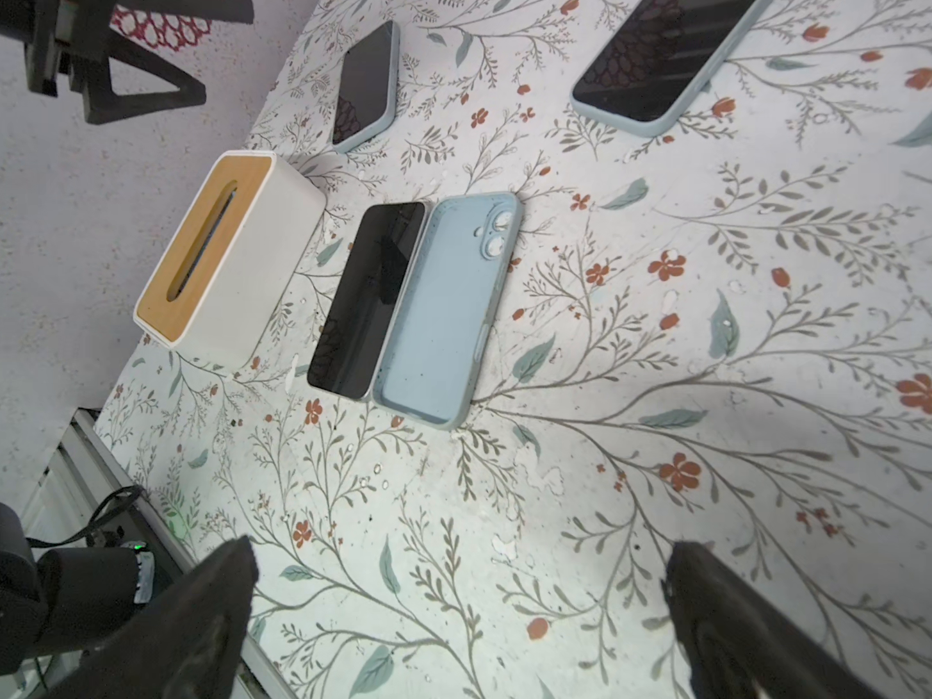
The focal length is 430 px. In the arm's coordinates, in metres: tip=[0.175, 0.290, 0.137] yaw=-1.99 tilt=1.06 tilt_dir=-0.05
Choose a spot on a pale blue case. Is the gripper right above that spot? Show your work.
Pale blue case: at (444, 318)
Spot straight below the gripper: (618, 571)
Gap right in the image ≈ -0.090 m
Gap up in the image ≈ 0.140 m
Image right, in the arm's axes = (cos(yaw), sin(yaw)) = (cos(-1.99), sin(-1.99)) = (-0.407, -0.913)
Image up, in the arm's axes = (-sin(yaw), cos(yaw)) = (0.913, -0.407)
Move = gap right × image right + gap up × image up = -0.090 × (-0.407, -0.913) + 0.140 × (0.913, -0.407) = (0.164, 0.025) m
Target = tip + move = (0.175, 0.290) + (0.164, 0.025) = (0.339, 0.315) m
Length of the move = √(0.164² + 0.025²) = 0.166 m
Lined up (within 0.02 m)? 0.166 ≥ 0.02, so no
